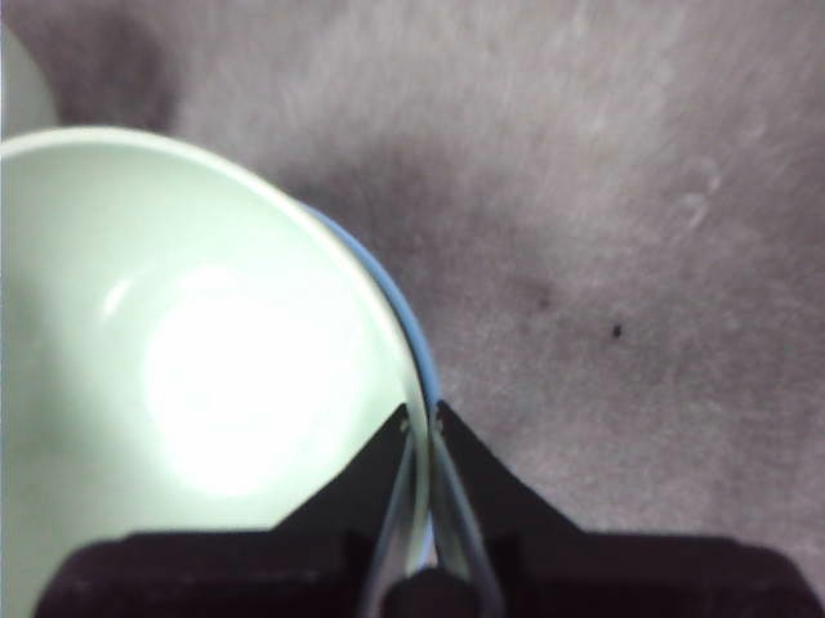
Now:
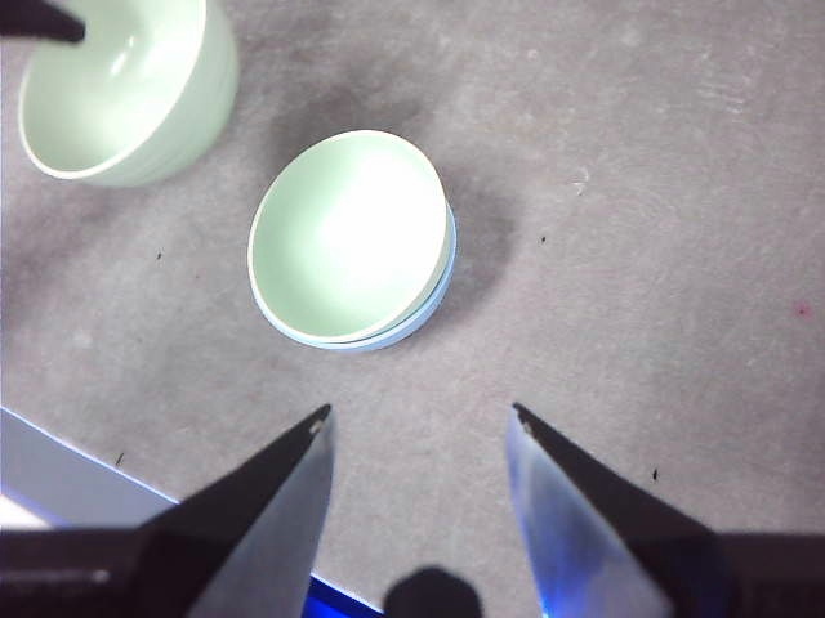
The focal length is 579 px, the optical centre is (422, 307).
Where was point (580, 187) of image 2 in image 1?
[698, 208]
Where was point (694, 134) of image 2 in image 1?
out of view
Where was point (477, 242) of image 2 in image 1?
[473, 333]
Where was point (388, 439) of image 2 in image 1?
out of view
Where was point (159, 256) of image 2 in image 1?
out of view
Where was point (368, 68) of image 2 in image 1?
out of view
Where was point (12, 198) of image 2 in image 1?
out of view
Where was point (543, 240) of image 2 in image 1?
[618, 331]
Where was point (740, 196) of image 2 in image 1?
out of view
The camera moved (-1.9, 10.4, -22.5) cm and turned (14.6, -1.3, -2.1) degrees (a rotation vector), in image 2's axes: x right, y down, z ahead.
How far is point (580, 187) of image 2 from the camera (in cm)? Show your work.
Match in image 1: (698, 208)
Lens distortion: small
Corrected for the turn = (698, 208) rotated by (-14.6, 1.3, 2.1) degrees = (713, 367)
Parallax in y = 367 − 187 = 180 px
Pixels from centre = 367 − 307 = 60 px
Depth = (focal length × move down − pixels from centre × move ahead) / parallax = (579 × 10.4 − 60 × (-22.5)) / 180 = (6021.6 − (-1350)) / 180 = 7371.6 / 180 = 41.0 cm
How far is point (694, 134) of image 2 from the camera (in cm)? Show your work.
Match in image 1: out of view, so can't triangulate
Depth ≈ 40.5 cm
